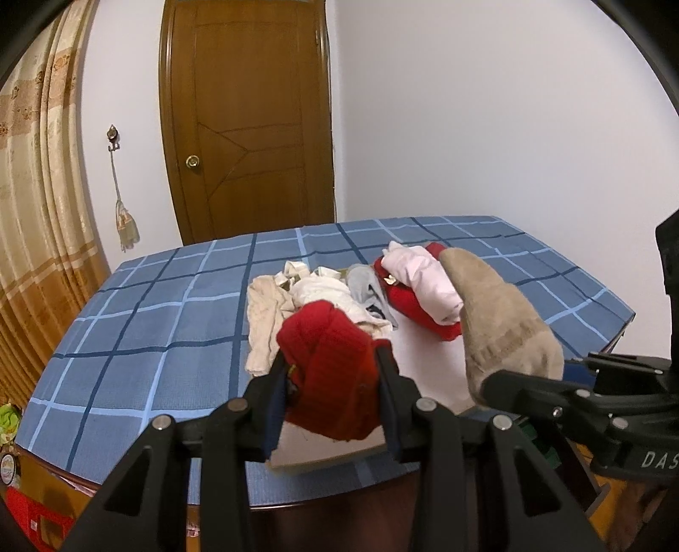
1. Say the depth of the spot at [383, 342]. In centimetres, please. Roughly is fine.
About 12 cm.
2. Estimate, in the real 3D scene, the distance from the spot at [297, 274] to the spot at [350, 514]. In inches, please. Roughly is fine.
About 13 in, straight-line.
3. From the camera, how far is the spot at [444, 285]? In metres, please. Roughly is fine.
Its depth is about 0.26 m.
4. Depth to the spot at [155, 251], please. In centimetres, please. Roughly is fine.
Estimated at 108 cm.
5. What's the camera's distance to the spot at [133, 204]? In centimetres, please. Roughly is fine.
Approximately 91 cm.
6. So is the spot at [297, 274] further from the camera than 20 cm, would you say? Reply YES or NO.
YES
